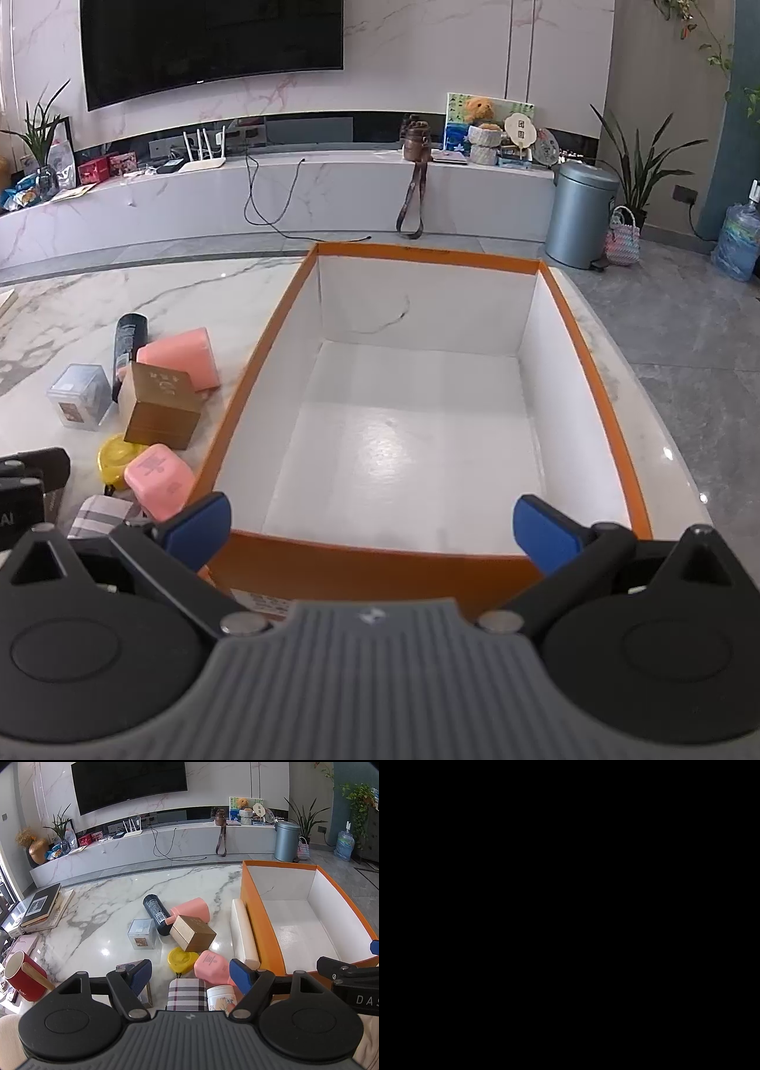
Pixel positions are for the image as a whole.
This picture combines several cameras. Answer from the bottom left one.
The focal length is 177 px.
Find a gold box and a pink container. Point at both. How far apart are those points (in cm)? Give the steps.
Gold box: pixel (193, 934), depth: about 28.7 cm
Pink container: pixel (191, 909), depth: about 35.6 cm
Difference across the image: about 4.4 cm
Depth difference = 35.6 - 28.7 = 6.9 cm
Distance = sqrt(difference across the image^2 + depth difference^2) = sqrt(4.4^2 + 6.9^2) = 8.2 cm
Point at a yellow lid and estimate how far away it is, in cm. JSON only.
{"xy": [181, 959], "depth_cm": 30.5}
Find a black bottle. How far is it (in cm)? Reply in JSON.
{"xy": [155, 914], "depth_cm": 38.9}
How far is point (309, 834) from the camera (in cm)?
172.2
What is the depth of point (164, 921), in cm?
36.4
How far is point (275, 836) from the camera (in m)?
1.54
